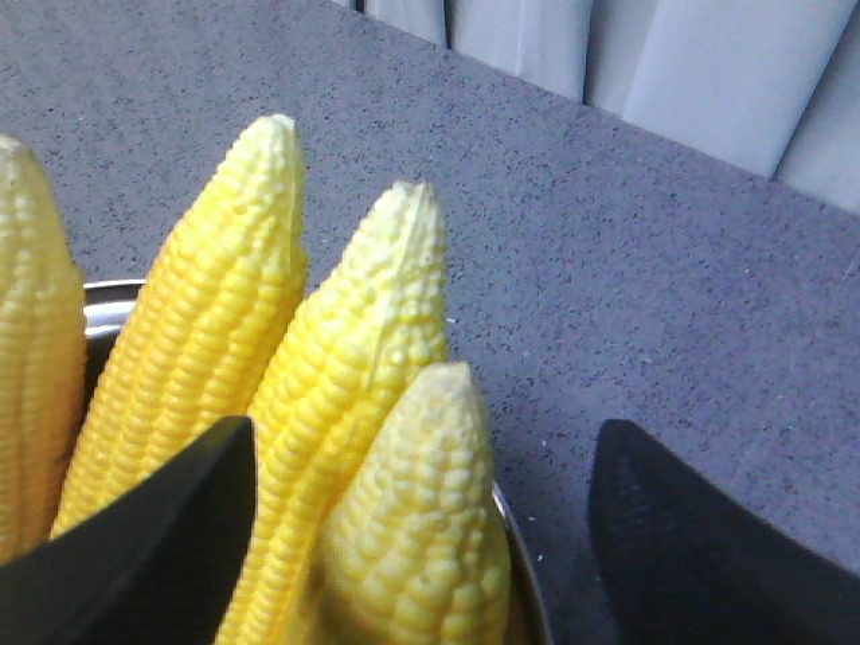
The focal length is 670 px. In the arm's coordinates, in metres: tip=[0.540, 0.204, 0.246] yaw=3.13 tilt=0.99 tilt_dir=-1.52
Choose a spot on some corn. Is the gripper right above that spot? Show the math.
Corn: pixel (219, 298)
Going straight down, the gripper lands at: (429, 468)
Gap right in the picture ~ -0.052 m
Gap up in the picture ~ 0.048 m
Picture right, in the arm's axes = (cos(yaw), sin(yaw)) = (cos(3.13), sin(3.13)) = (-1.000, 0.012)
Picture up, in the arm's axes = (-sin(yaw), cos(yaw)) = (-0.012, -1.000)
Move = gap right * picture right + gap up * picture up = -0.052 * (-1.000, 0.012) + 0.048 * (-0.012, -1.000) = (0.051, -0.049) m
Goal = tip + move = (0.540, 0.204) + (0.051, -0.049) = (0.591, 0.155) m
Distance to move = sqrt(0.051**2 + (-0.049)**2) = 0.071 m
Lined up (within 0.02 m)? 0.071 >= 0.02, so no
